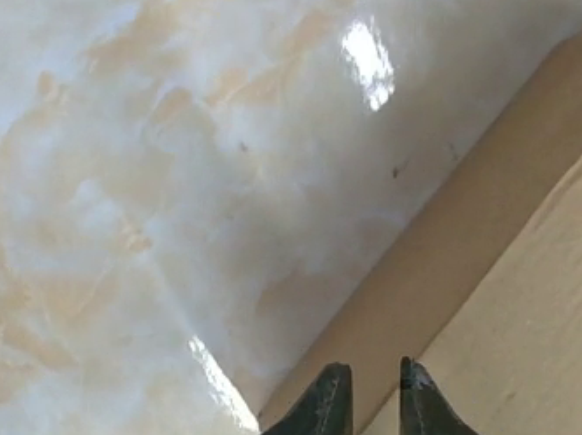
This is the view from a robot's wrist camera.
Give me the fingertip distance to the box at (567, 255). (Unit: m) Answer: Around 0.057 m.
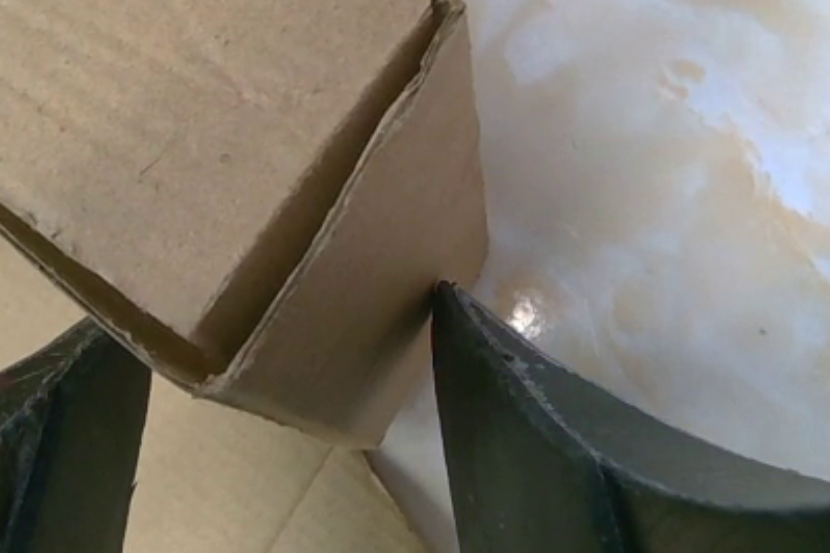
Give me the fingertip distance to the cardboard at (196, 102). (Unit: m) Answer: Around 0.064 m.
